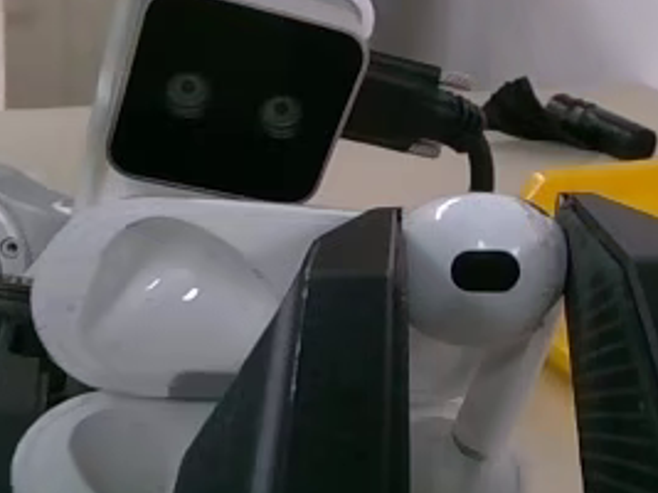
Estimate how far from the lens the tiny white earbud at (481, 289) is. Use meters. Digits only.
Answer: 0.093
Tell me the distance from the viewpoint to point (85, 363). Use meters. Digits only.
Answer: 0.116
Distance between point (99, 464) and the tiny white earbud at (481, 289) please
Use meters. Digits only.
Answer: 0.051
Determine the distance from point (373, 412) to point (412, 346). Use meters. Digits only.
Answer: 0.037
